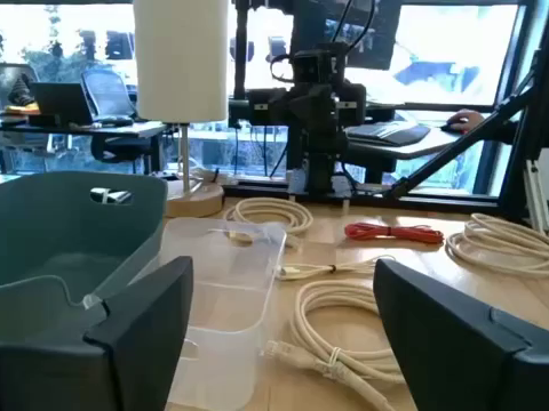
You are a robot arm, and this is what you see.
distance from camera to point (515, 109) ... 68 cm
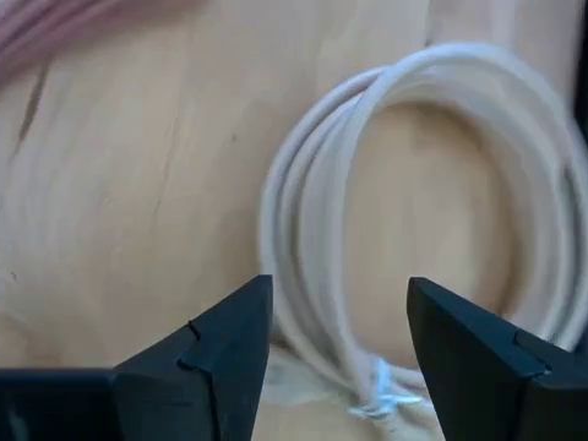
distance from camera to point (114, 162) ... 13 cm
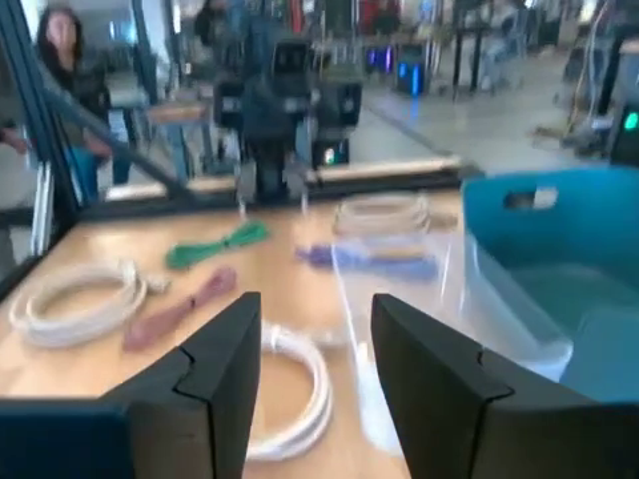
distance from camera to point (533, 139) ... 360 cm
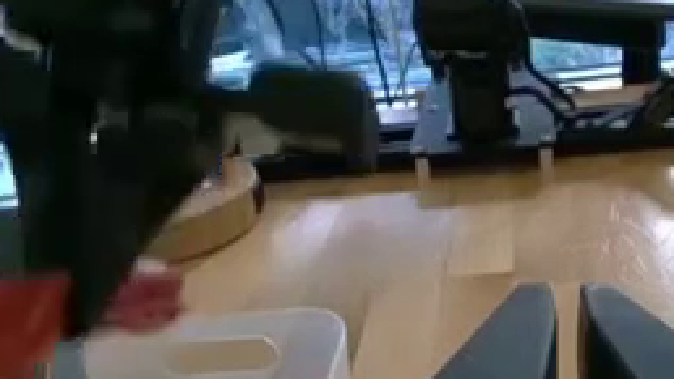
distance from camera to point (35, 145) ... 30 cm
